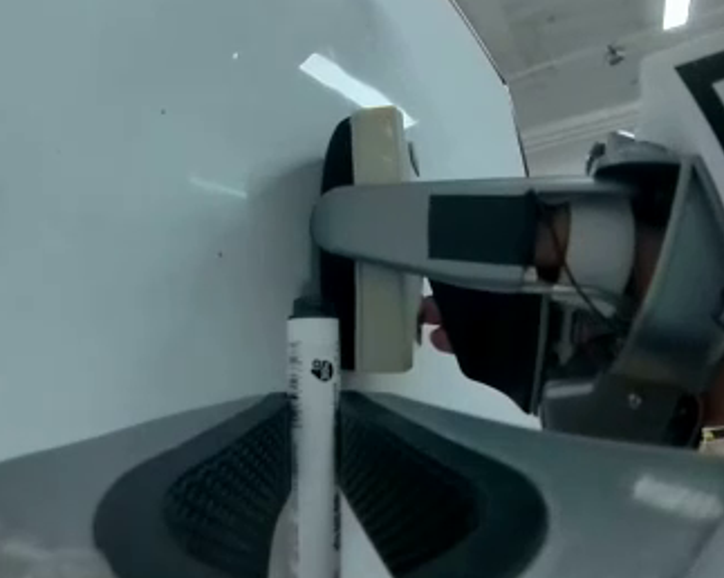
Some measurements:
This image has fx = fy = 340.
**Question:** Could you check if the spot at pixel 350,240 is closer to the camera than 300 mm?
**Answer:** yes

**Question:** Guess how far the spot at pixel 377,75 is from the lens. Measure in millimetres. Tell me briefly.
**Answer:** Maybe 209 mm.

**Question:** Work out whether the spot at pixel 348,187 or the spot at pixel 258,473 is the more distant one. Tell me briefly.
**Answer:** I think the spot at pixel 348,187.

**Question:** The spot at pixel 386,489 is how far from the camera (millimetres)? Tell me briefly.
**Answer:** It's about 88 mm away.

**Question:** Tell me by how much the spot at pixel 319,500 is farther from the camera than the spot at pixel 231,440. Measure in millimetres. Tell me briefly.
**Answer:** My estimate is 34 mm.

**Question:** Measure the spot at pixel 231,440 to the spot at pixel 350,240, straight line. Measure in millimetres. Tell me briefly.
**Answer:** I get 73 mm.

